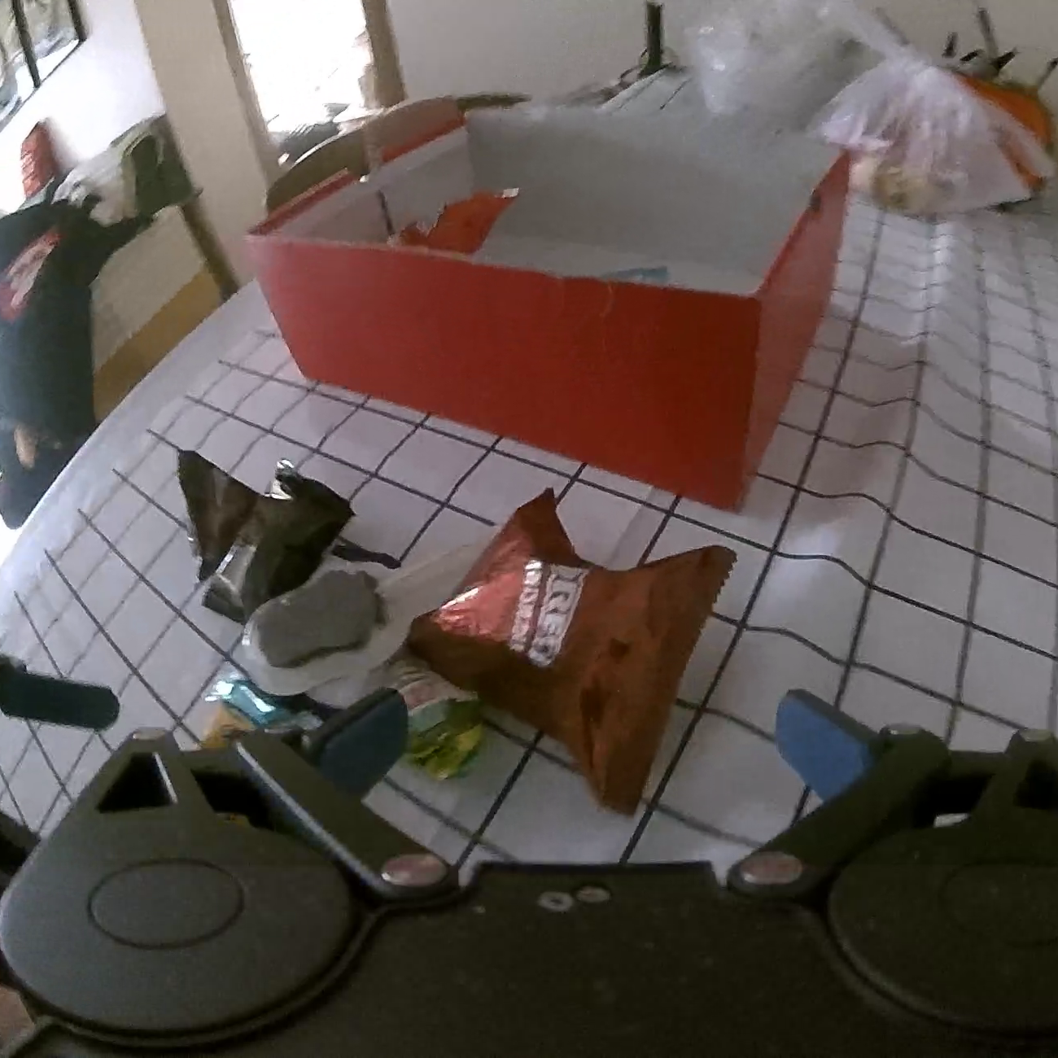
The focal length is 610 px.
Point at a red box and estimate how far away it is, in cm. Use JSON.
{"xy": [655, 380], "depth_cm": 20.6}
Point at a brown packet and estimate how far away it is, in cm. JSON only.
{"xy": [578, 648], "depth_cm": 16.4}
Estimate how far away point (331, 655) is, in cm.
20.4
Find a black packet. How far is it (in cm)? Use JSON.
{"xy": [257, 545], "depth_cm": 22.5}
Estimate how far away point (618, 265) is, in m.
0.38
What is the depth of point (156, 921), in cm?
3.8
